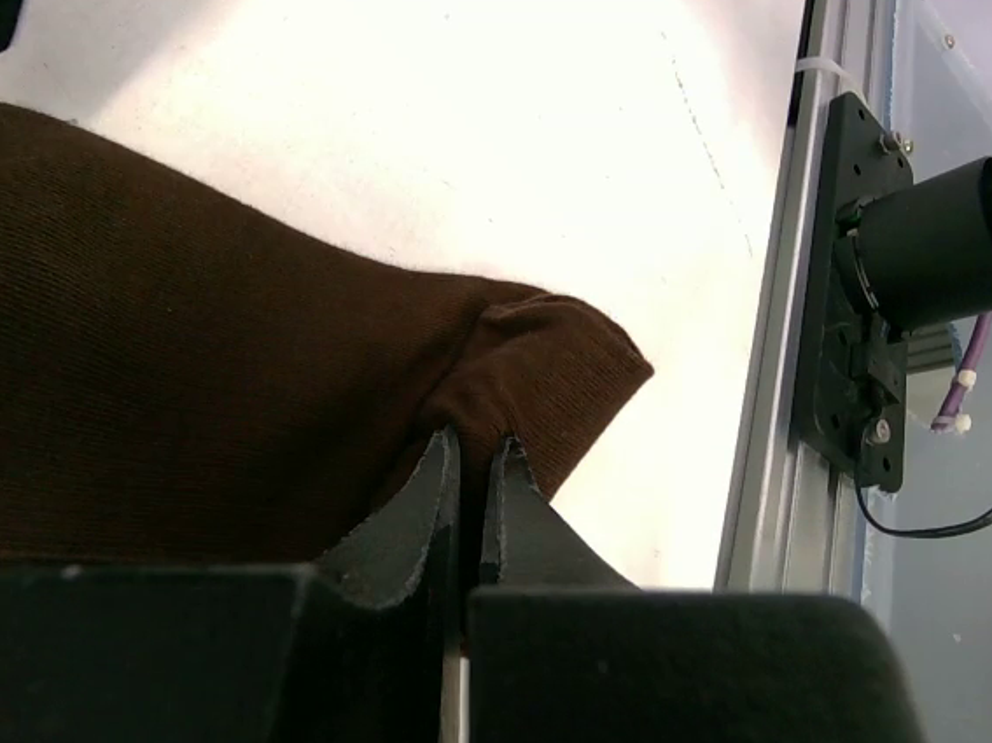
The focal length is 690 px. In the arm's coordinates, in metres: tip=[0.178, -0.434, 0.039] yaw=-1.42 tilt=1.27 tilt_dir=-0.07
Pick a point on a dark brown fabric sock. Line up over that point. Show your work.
Dark brown fabric sock: at (196, 383)
Spot straight below the gripper: (422, 468)
Error right in the image ≈ -0.056 m
Error up in the image ≈ 0.011 m
Image right, in the arm's axes = (cos(yaw), sin(yaw)) = (cos(-1.42), sin(-1.42)) = (0.150, -0.989)
Image up, in the arm's axes = (-sin(yaw), cos(yaw)) = (0.989, 0.150)
Move = error right · image right + error up · image up = -0.056 · (0.150, -0.989) + 0.011 · (0.989, 0.150) = (0.002, 0.057) m
Goal = tip + move = (0.178, -0.434) + (0.002, 0.057) = (0.180, -0.377) m
Distance to move = √(0.002² + 0.057²) = 0.057 m
Lined up to begin with (within 0.02 m)? 0.057 ≥ 0.02, so no
